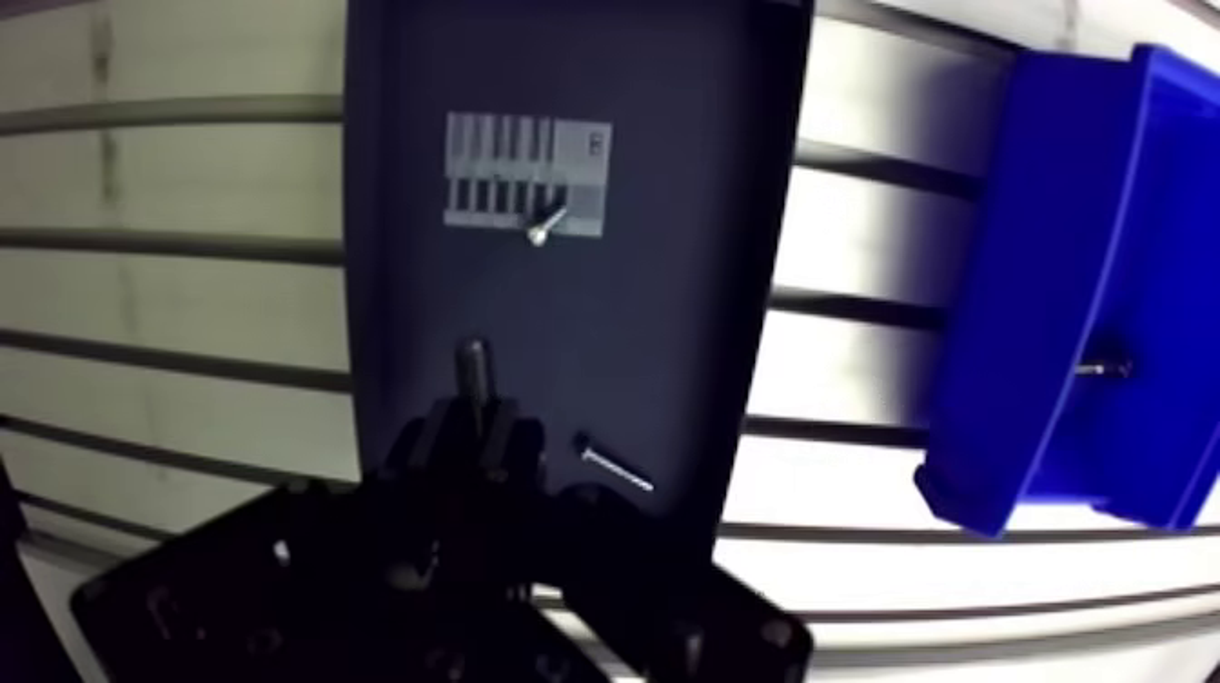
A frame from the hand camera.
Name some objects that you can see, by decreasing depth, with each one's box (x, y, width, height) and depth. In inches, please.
black tray: [345, 0, 467, 549], 9.1 in
blue plastic bin: [915, 45, 305, 491], 9.0 in
silver screw: [675, 621, 29, 57], 3.7 in
silver screw: [761, 619, 32, 29], 3.7 in
silver screw: [247, 629, 36, 27], 3.2 in

